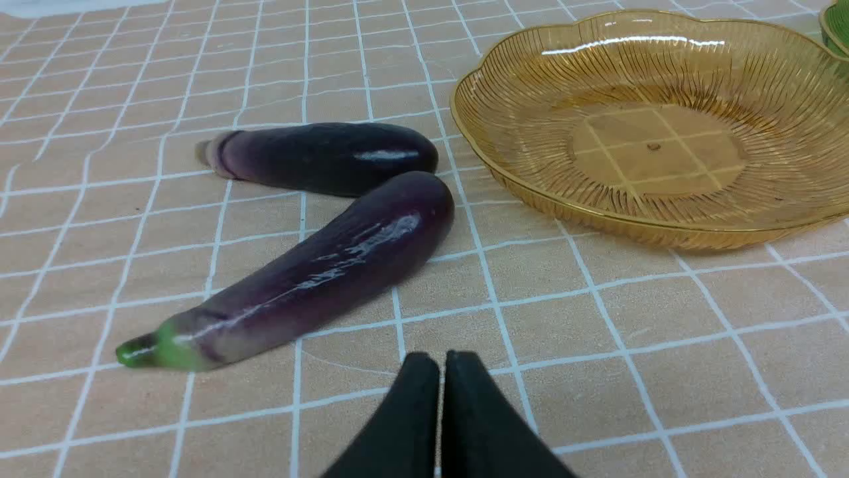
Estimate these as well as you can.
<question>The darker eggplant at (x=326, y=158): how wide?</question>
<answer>approx. 4.1cm</answer>
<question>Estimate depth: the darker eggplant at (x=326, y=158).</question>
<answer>approx. 33.7cm</answer>
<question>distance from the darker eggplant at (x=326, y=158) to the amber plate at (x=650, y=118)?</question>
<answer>approx. 21.8cm</answer>
